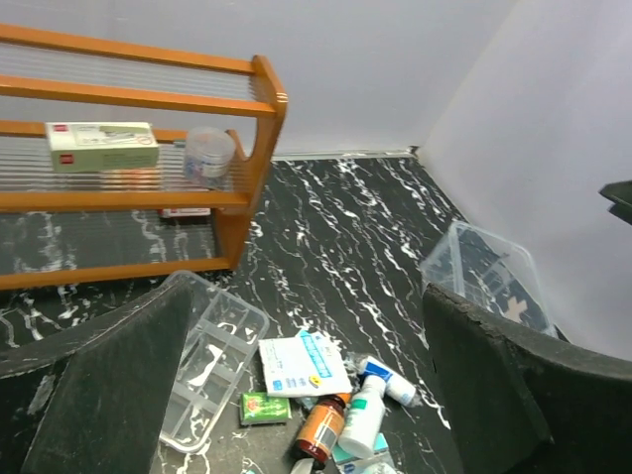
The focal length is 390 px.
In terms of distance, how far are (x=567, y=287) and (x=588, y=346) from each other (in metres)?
0.122

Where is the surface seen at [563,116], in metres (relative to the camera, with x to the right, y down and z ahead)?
(0.501, -0.245, 0.790)

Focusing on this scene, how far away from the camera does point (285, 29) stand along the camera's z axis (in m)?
0.673

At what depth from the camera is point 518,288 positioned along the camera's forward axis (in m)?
0.713

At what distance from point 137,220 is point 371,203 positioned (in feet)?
1.559

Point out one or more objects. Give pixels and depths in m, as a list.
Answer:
- brown bottle (321,431): 0.452 m
- white bottle (364,415): 0.485 m
- white sachet (302,364): 0.515 m
- divided tray insert (213,361): 0.508 m

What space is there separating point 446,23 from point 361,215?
17.36 inches

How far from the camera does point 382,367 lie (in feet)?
1.814

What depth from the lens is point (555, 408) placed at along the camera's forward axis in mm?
68

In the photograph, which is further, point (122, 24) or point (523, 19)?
point (523, 19)

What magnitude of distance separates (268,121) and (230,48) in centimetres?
31.3

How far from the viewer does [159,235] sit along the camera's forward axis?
611 millimetres

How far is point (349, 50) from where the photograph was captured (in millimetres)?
762

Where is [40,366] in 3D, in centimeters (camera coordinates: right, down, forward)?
(-4.9, 2.3, 6.7)

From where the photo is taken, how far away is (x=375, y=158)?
99.1cm

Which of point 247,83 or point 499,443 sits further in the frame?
point 247,83

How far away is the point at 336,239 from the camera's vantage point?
0.745 meters

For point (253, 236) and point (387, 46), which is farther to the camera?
point (387, 46)
